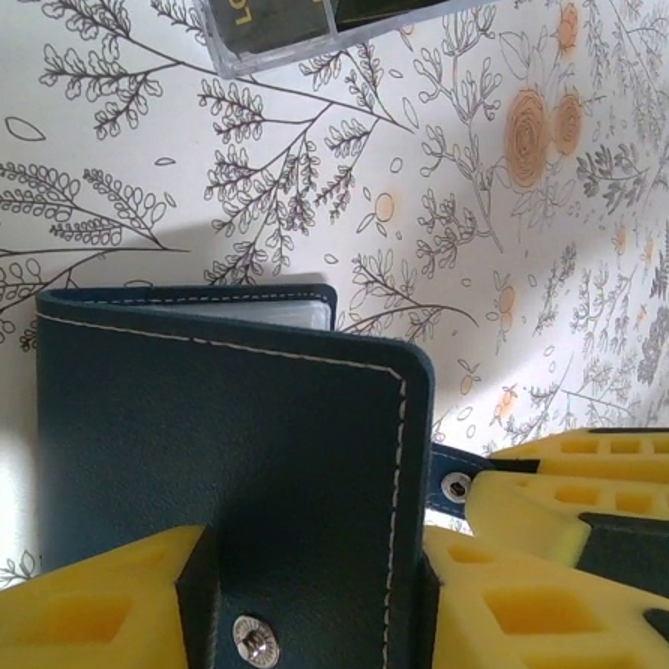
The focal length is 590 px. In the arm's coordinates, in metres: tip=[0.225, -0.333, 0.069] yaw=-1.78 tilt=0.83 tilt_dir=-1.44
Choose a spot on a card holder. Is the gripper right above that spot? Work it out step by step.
Card holder: pixel (189, 413)
Where the gripper would land: (131, 459)
Gap right in the image ≈ -0.012 m (measured in the arm's xy plane; from this camera angle, the point appears right of the landing spot)
Gap up in the image ≈ 0.023 m
Image right, in the arm's axes = (cos(yaw), sin(yaw)) = (cos(-1.78), sin(-1.78)) = (-0.208, -0.978)
Image up, in the arm's axes = (-sin(yaw), cos(yaw)) = (0.978, -0.208)
Move = gap right · image right + gap up · image up = -0.012 · (-0.208, -0.978) + 0.023 · (0.978, -0.208) = (0.025, 0.007) m
New position = tip + move = (0.225, -0.333) + (0.025, 0.007) = (0.250, -0.326) m
Distance to move = √(0.025² + 0.007²) = 0.026 m
Lined up (within 0.02 m)? 0.026 ≥ 0.02, so no
